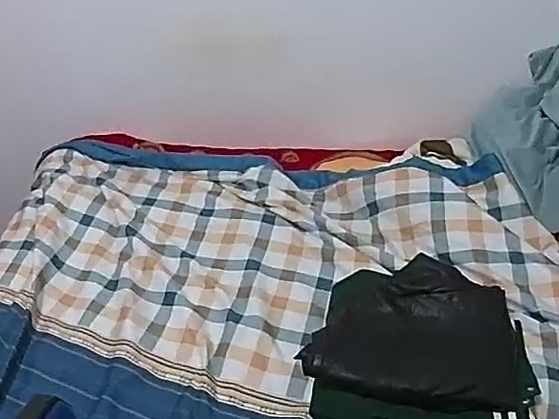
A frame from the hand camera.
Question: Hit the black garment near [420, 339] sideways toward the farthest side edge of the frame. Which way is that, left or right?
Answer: left

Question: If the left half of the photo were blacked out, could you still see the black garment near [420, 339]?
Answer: yes

